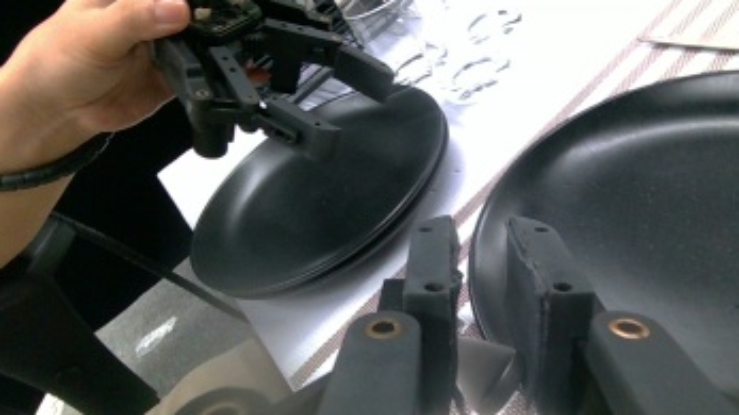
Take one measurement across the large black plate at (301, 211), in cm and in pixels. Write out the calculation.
Physical size ≈ 20.3 cm
Opposite edges: (197, 274), (441, 114)
Size in the image = √((441 - 197)² + (274 - 114)²) = 292 px
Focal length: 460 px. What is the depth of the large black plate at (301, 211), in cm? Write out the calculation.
Depth = focal length · physical size / size in the image = 460 · 20.3 / 292 = 32.0 cm
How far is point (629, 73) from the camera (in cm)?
32.5
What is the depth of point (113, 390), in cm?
44.3
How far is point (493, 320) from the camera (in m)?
0.209
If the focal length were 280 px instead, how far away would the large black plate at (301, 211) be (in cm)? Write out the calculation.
Depth = focal length · physical size / size in the image = 280 · 20.3 / 292 = 19.5 cm
